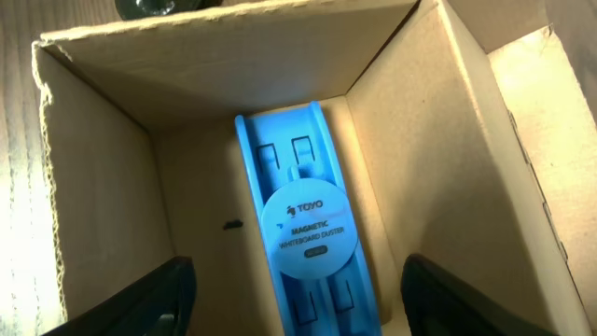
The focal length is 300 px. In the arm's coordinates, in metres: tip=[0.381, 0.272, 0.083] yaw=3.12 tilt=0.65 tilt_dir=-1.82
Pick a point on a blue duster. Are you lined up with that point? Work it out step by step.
Blue duster: pixel (308, 244)
Where the gripper would land if lowered vertically: (274, 258)
Gap right in the picture: about 0.017 m
Gap up in the picture: about 0.007 m
Picture right, in the arm's axes = (cos(yaw), sin(yaw)) = (cos(3.12), sin(3.12)) = (-1.000, 0.022)
Picture up, in the arm's axes = (-sin(yaw), cos(yaw)) = (-0.022, -1.000)
Move = gap right * picture right + gap up * picture up = 0.017 * (-1.000, 0.022) + 0.007 * (-0.022, -1.000) = (-0.017, -0.007) m
New position = tip + move = (0.381, 0.272) + (-0.017, -0.007) = (0.364, 0.265) m
Length of the move = sqrt((-0.017)^2 + (-0.007)^2) = 0.018 m
Lined up (within 0.02 m)? 0.018 < 0.02, so yes
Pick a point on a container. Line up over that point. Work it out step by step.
Container: pixel (104, 140)
Where the gripper would land if lowered vertically: (274, 258)
Gap right in the picture: about -0.072 m
Gap up in the picture: about 0.048 m
Picture right, in the arm's axes = (cos(yaw), sin(yaw)) = (cos(3.12), sin(3.12)) = (-1.000, 0.022)
Picture up, in the arm's axes = (-sin(yaw), cos(yaw)) = (-0.022, -1.000)
Move = gap right * picture right + gap up * picture up = -0.072 * (-1.000, 0.022) + 0.048 * (-0.022, -1.000) = (0.071, -0.050) m
New position = tip + move = (0.381, 0.272) + (0.071, -0.050) = (0.452, 0.222) m
Length of the move = sqrt(0.071^2 + (-0.050)^2) = 0.087 m
Already lined up (within 0.02 m)? 0.087 >= 0.02, so no
